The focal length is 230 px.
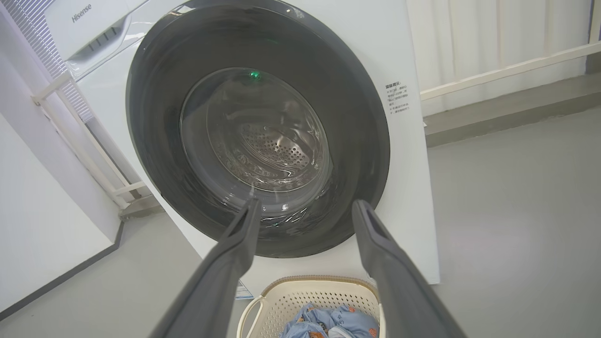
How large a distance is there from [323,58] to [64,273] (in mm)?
1864

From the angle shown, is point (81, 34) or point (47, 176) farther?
point (47, 176)

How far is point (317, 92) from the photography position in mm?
331

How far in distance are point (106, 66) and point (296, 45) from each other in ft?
1.18

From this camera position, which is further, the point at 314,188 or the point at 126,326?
the point at 126,326

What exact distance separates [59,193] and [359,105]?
1649mm

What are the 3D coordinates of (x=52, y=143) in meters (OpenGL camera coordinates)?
(-1.445, 0.149, -1.288)

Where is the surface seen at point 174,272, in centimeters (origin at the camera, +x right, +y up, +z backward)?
(-52.0, -43.7, -95.6)

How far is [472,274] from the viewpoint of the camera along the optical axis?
0.54 m

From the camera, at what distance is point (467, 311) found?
473 mm

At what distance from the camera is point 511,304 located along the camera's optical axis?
0.45 m

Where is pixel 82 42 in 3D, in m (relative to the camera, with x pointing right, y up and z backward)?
(-0.385, 0.226, -0.389)

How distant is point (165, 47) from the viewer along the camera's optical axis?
13.15 inches

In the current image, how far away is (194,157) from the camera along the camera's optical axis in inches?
18.83

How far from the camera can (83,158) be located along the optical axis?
1.48 meters

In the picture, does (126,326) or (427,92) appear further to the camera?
(427,92)

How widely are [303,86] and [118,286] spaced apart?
49.39 inches

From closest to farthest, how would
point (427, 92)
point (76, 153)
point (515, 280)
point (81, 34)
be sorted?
point (81, 34) → point (515, 280) → point (427, 92) → point (76, 153)

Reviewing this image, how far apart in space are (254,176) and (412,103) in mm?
337

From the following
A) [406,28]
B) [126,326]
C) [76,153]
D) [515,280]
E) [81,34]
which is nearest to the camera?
[406,28]

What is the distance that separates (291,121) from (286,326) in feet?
1.57

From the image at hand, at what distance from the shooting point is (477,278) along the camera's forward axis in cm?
52.3

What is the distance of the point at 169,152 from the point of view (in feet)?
1.49
